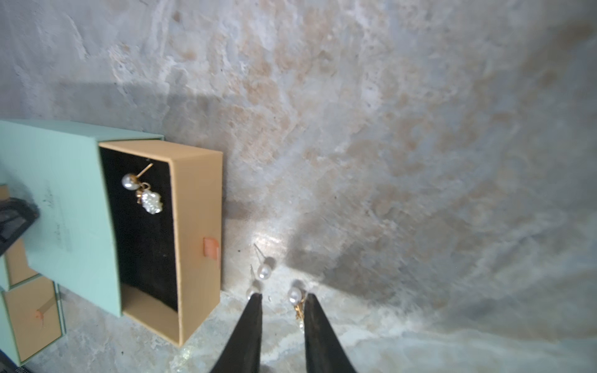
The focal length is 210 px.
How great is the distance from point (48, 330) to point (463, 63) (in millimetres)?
388

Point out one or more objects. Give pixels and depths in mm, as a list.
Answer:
- mint-green drawer-style jewelry box (64, 199): 111 mm
- gold post (294, 296): 113 mm

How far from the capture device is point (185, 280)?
95 millimetres

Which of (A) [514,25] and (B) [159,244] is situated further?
(B) [159,244]

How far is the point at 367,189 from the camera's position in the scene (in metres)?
0.090

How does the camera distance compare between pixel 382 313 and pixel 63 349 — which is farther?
pixel 63 349

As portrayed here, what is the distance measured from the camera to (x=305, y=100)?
91 millimetres

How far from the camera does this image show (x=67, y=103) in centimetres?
14.7

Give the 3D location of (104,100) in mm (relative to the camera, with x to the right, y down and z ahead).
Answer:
(-116, -52, 134)

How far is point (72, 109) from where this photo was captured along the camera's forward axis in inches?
5.79

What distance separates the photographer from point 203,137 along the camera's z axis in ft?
0.374

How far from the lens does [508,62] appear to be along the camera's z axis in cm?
6.7

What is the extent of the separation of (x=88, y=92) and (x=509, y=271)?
0.785 feet

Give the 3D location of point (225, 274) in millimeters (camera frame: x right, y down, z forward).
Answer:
(-37, 50, 129)

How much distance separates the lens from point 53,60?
14.3 centimetres

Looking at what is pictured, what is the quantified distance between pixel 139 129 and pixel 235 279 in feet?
0.340

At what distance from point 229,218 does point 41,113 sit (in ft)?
0.581

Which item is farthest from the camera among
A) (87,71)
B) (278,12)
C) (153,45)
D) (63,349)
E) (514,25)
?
(63,349)
